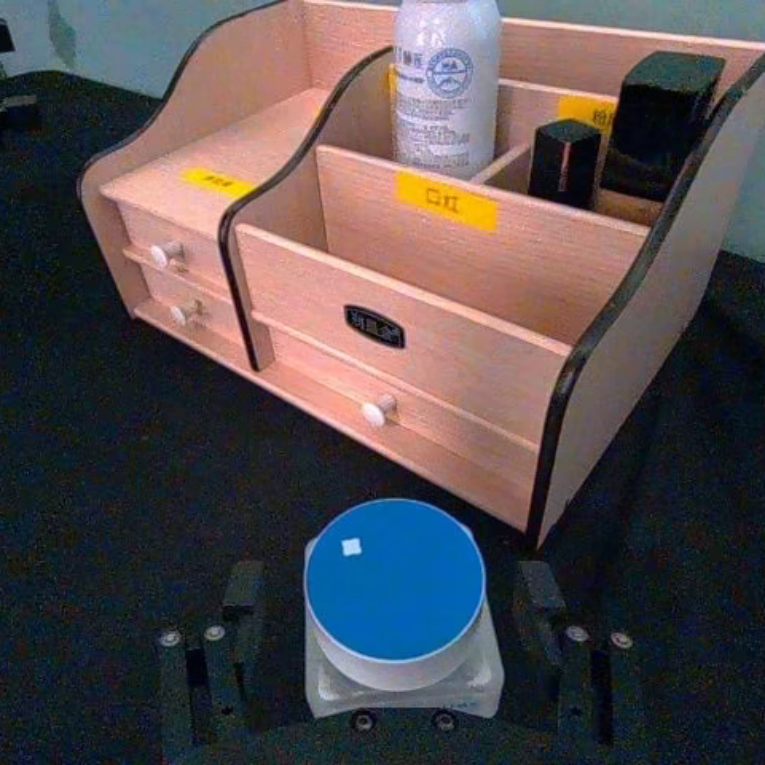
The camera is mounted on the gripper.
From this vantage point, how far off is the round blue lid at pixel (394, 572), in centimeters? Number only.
18.6
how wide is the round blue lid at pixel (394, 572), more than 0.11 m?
No
